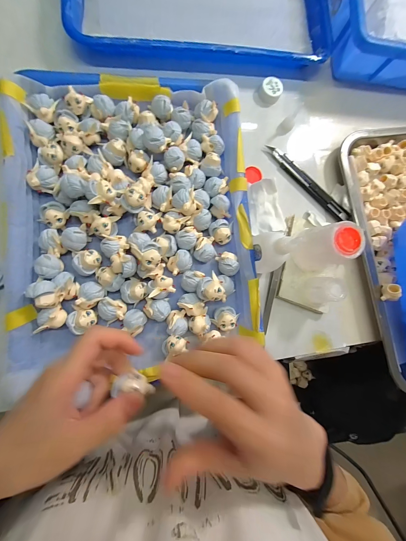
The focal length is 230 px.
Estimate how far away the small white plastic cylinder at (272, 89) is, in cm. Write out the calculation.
Edge pixels: (270, 76), (270, 105)
Actual span across the view ~ 3.9 cm
Span in pixels = 105 - 76 = 29 px
Depth = focal length * actual span / span in pixels = 230 * 3.9 / 29 = 30.9 cm
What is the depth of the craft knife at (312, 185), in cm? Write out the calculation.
Edge pixels: (265, 147), (347, 220)
Actual span across the view ~ 14.7 cm
Span in pixels = sqrt((347 - 265)**2 + (220 - 147)**2) = 110 px
Depth = focal length * actual span / span in pixels = 230 * 14.7 / 110 = 30.7 cm
